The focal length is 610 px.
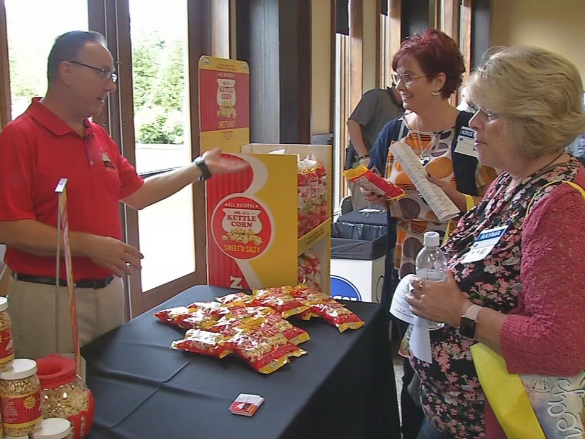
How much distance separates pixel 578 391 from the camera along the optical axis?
111cm

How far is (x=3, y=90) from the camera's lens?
2.45 meters

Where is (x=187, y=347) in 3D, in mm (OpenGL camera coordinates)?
(-250, -305, -1440)

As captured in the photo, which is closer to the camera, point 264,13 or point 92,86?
point 92,86

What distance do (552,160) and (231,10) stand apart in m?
2.97

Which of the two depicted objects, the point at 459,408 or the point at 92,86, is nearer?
the point at 459,408

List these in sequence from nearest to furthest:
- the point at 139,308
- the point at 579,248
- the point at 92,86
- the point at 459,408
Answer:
the point at 579,248, the point at 459,408, the point at 92,86, the point at 139,308

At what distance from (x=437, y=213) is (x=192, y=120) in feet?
7.08

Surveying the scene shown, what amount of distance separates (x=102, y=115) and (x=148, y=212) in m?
0.66

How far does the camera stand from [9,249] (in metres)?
1.76

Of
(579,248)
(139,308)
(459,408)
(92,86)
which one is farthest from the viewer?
(139,308)

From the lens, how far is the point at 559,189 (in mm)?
1111

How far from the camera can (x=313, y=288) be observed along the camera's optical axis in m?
2.13

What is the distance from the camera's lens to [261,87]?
12.8 ft

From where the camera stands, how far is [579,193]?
3.63 ft

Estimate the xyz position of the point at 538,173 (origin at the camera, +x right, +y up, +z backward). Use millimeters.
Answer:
(481, 90, -1199)

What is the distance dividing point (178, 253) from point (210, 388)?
2.50 meters

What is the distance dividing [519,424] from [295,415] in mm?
412

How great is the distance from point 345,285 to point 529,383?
2.29m

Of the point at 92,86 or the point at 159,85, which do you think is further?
the point at 159,85

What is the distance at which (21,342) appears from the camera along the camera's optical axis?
1837 millimetres

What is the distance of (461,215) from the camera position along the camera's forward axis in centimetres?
204

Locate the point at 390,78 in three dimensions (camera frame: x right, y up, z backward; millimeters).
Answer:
(1032, 1490, -6445)
